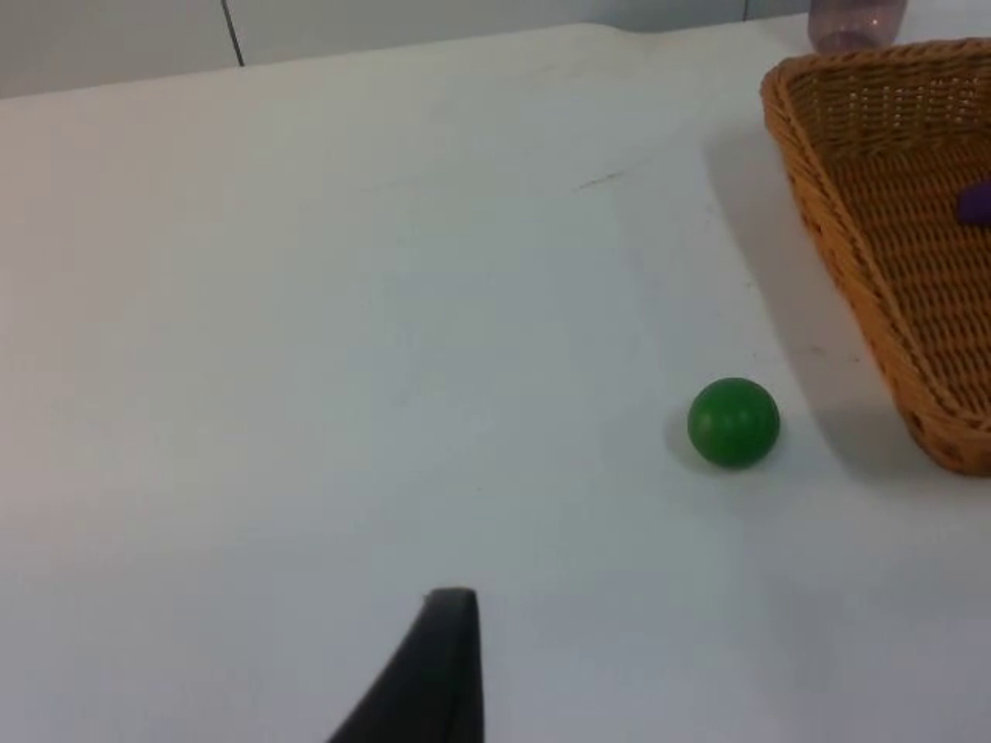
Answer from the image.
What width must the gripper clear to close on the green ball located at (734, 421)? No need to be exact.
Approx. 4 centimeters
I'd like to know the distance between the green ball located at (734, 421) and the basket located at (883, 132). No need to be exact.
Approx. 27 centimeters
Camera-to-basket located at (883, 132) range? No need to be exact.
Approx. 61 centimeters
